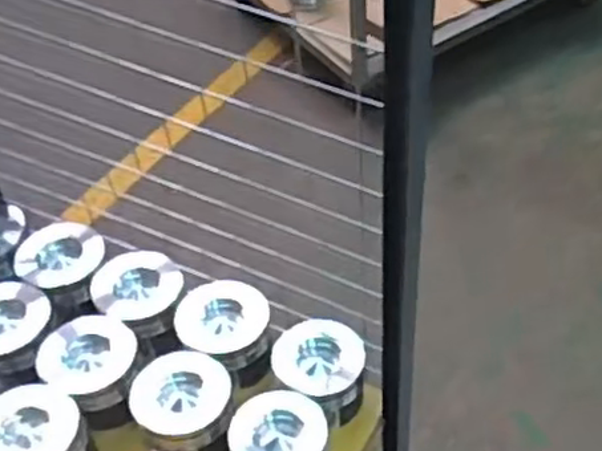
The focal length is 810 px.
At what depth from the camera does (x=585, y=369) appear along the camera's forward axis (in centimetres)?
149.9

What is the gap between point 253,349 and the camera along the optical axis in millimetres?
1092

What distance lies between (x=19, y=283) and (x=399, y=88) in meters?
0.639

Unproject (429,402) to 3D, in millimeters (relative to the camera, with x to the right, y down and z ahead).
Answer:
(245, 338, 1502)

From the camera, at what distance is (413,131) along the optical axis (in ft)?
2.302

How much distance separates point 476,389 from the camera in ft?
4.932

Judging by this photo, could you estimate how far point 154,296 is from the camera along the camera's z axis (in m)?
1.115

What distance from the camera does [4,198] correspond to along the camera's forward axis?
125.7 cm

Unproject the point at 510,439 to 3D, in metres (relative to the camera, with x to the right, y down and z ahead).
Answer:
(0.397, 0.408, 1.468)

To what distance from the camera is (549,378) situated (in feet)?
5.124

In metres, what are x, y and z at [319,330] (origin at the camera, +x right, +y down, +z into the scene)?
(0.025, 0.135, 1.028)

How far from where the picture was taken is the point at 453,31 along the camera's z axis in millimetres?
2073

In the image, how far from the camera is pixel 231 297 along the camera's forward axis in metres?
1.060
